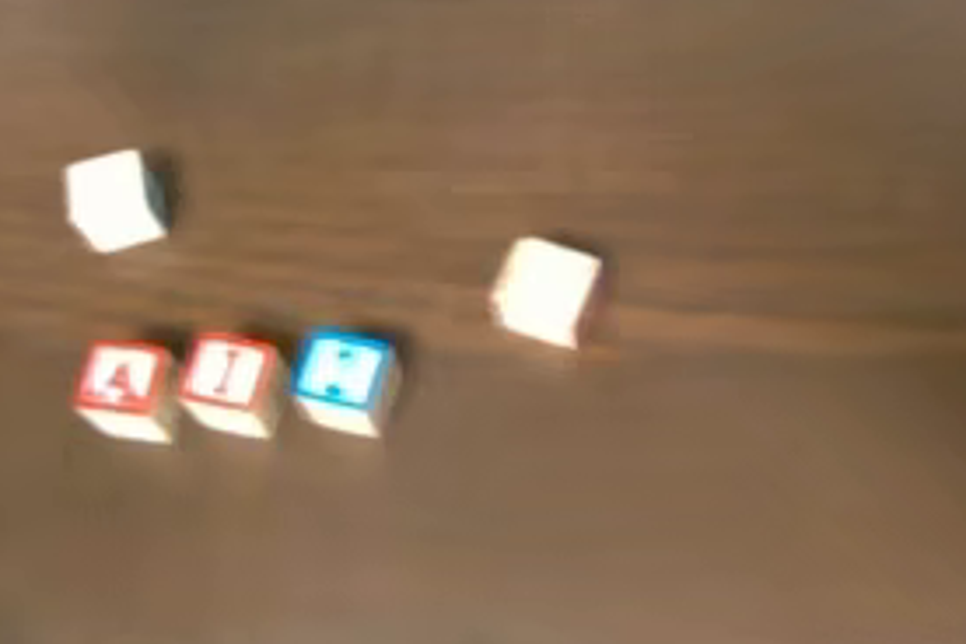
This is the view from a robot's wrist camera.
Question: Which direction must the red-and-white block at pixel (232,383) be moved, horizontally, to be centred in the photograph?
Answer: Right.

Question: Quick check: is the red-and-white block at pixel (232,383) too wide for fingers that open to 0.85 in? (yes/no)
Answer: Yes.

